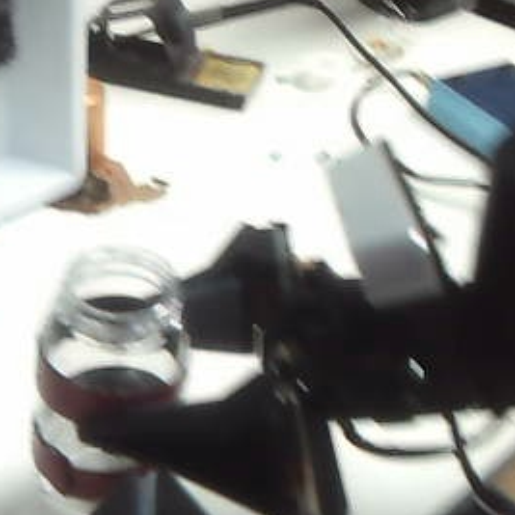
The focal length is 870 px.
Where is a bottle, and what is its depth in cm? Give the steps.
Pixel: (112, 340)
Edge pixels: (38, 372), (182, 380)
Size in pixels = sqrt((182 - 38)^2 + (380 - 372)^2) = 144 px
Real size ≈ 5.7 cm
Depth = focal length * real size / size in pixels = 870 * 5.7 / 144 = 34.4 cm
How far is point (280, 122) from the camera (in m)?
0.792
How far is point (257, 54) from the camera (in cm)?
89.5
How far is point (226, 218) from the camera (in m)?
0.679
